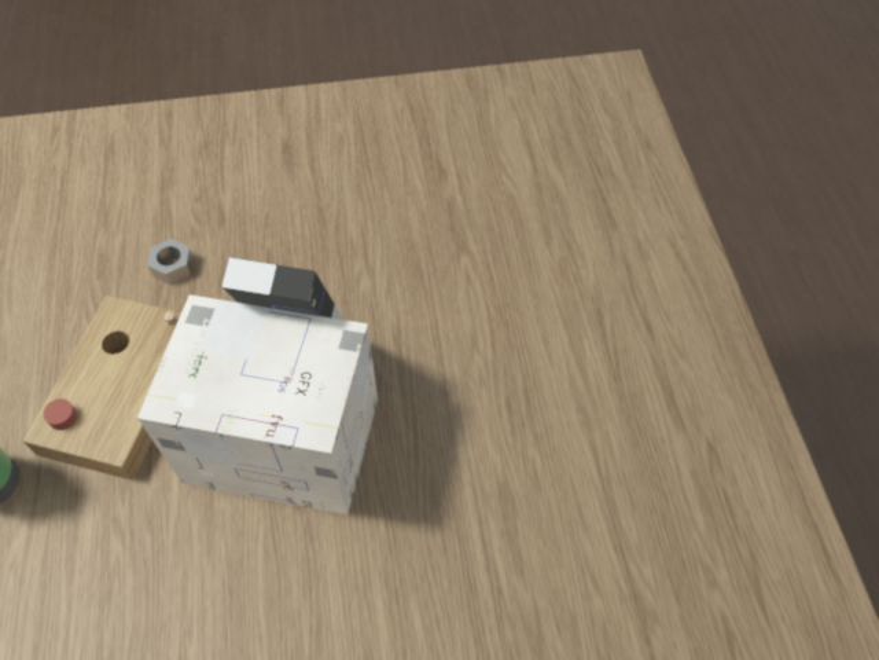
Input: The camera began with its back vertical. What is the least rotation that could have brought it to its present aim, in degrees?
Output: ~58°
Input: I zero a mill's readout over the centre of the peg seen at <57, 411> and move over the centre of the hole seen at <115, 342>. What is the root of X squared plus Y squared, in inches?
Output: ~2.7 inches
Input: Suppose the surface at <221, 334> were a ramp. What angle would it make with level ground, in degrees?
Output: ~0°
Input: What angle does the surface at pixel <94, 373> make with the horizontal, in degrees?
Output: ~0°
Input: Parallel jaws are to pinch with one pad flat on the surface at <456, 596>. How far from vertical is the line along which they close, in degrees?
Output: ~0°
